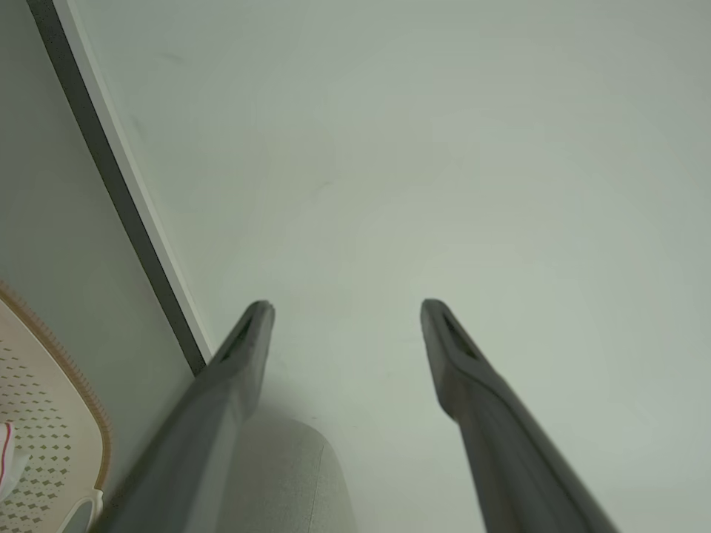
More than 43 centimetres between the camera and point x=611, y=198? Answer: Yes
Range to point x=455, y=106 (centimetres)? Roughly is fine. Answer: Maybe 52 centimetres.
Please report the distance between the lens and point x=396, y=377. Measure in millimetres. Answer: 771 millimetres or so.
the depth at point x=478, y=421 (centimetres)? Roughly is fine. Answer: It's roughly 7 centimetres from the lens.
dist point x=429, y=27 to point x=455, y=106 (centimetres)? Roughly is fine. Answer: I'd say 10 centimetres.
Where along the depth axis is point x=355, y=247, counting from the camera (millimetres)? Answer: 631 millimetres, roughly.
